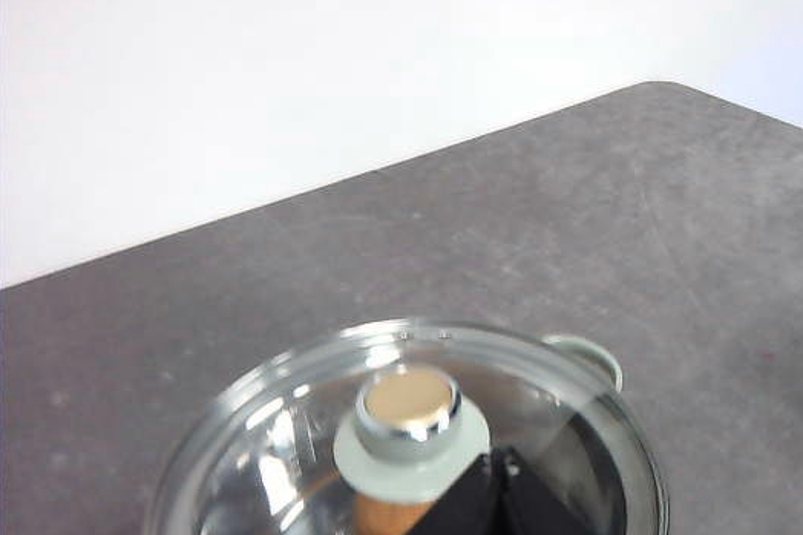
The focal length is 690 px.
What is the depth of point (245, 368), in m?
0.598
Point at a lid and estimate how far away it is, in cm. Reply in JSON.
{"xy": [373, 413], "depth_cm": 29.5}
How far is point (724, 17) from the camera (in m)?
1.210
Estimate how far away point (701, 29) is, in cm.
118.7
